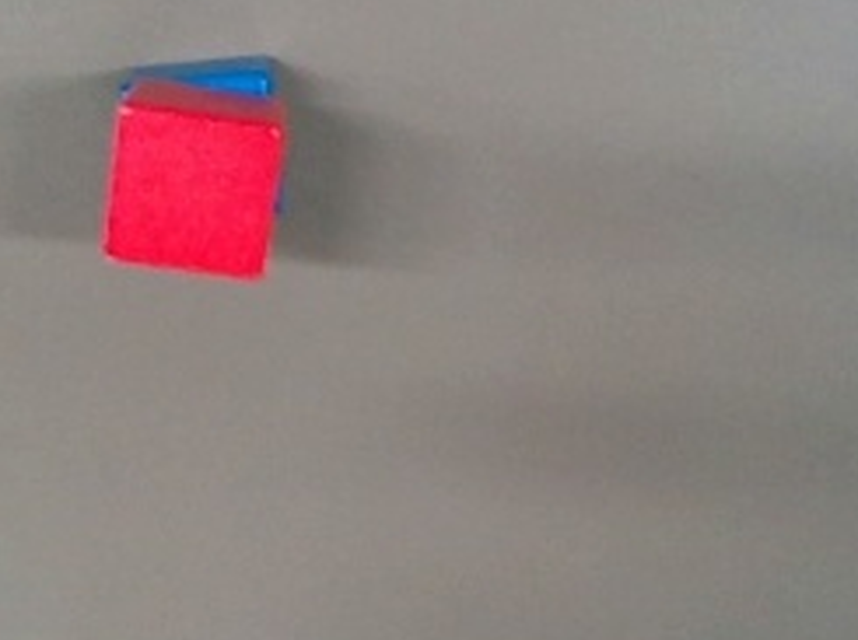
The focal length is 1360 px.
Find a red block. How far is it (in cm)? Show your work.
Location: (190, 187)
Edge pixels: (113, 167), (280, 190)
Apparent span = √((280 - 113)² + (190 - 167)²) = 169 px
Real span ≈ 5.0 cm
Distance from the camera = focal length × real span / apparent span = 1360 × 5.0 / 169 = 40.2 cm
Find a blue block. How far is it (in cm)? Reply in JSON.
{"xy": [246, 78], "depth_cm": 45.4}
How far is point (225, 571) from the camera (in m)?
0.549
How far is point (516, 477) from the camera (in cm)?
53.9
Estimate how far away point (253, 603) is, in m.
0.554
